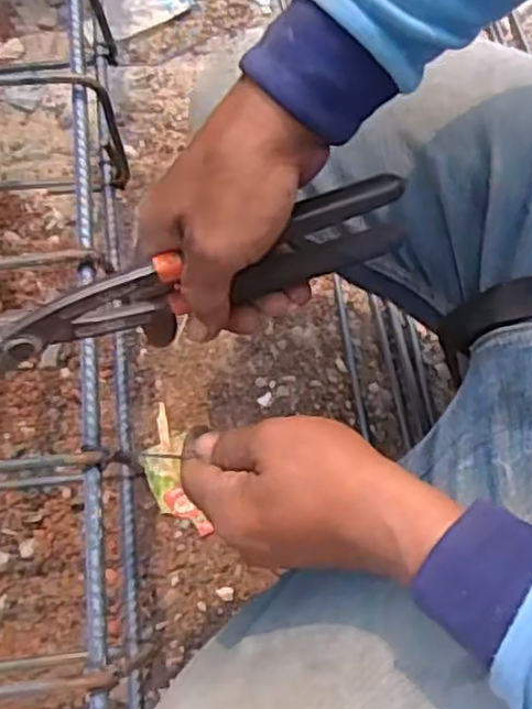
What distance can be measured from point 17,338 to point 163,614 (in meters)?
0.365

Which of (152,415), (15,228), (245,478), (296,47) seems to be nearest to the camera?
(296,47)

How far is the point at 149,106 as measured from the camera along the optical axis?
83.1cm

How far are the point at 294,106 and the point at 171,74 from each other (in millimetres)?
578

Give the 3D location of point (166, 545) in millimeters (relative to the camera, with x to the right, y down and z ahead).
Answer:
(-84, 164, 676)

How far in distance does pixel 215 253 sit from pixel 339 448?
107 mm

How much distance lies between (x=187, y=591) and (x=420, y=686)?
336 mm

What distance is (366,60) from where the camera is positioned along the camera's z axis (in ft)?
1.041

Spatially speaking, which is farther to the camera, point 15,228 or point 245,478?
point 15,228

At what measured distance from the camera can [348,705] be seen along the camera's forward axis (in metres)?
0.365

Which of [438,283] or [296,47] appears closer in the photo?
[296,47]

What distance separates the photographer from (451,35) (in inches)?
12.70

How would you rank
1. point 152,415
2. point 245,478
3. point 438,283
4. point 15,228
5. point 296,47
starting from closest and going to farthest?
point 296,47 → point 245,478 → point 438,283 → point 152,415 → point 15,228

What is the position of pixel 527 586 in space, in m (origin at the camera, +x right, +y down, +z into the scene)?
(0.104, 0.092, 0.301)

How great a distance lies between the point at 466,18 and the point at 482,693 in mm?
300

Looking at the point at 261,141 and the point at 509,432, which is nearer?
the point at 261,141

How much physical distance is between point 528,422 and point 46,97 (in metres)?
0.667

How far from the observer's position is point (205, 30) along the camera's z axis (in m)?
0.852

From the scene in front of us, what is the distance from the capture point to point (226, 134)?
0.320m

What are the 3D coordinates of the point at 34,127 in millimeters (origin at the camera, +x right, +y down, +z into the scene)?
(-247, -246, 829)

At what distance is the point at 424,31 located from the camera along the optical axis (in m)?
0.316

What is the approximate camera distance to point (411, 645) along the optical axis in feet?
1.201

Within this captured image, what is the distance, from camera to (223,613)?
2.163 ft
